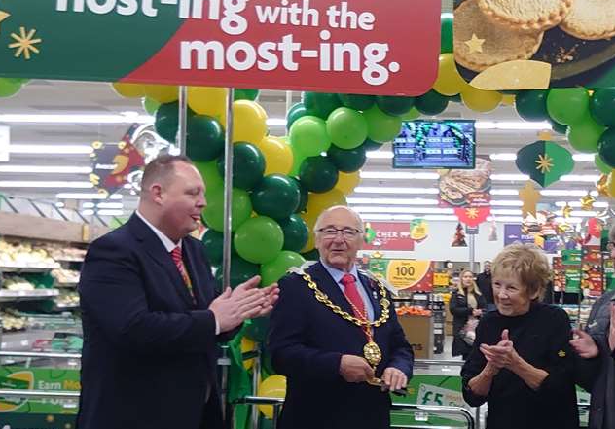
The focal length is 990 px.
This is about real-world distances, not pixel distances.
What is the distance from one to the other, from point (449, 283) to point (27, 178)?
28.2ft

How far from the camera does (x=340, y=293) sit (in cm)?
351

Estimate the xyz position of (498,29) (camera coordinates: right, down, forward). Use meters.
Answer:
(0.69, -0.67, 3.54)

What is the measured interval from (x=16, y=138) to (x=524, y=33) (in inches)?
522

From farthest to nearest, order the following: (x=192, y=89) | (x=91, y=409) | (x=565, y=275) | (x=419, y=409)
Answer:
(x=565, y=275)
(x=192, y=89)
(x=419, y=409)
(x=91, y=409)

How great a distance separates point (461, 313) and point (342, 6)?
1115 centimetres

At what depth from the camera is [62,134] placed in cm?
1530

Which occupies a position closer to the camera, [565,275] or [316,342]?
[316,342]

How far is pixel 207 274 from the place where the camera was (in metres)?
3.58

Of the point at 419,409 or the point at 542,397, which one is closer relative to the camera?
the point at 542,397

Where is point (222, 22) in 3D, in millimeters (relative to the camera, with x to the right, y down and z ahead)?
(-270, -633, 3421)

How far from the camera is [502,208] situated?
24.7 metres

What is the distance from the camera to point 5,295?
1295 centimetres

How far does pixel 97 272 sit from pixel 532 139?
11592mm

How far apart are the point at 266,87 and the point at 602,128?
2276mm

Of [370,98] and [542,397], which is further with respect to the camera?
[370,98]

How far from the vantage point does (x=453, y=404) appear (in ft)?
18.3

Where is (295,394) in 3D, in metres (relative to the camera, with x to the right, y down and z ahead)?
(-0.04, 0.63, 3.47)

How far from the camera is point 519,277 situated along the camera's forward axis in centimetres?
331

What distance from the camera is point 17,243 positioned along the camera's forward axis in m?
14.7

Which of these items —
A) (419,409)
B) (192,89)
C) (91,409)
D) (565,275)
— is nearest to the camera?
(91,409)

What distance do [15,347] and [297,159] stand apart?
191 inches

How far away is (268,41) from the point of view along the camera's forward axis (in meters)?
3.39
